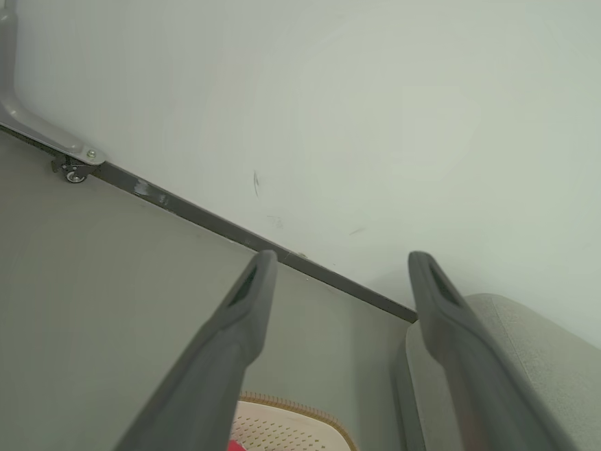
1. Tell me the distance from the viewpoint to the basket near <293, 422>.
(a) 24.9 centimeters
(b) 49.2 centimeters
b
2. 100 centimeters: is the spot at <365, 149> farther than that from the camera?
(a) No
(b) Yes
a
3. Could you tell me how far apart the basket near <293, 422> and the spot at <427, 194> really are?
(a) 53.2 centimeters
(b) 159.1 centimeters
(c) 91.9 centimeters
a
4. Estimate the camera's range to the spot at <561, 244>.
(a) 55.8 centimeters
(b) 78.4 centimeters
b
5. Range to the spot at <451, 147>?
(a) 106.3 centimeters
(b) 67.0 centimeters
b
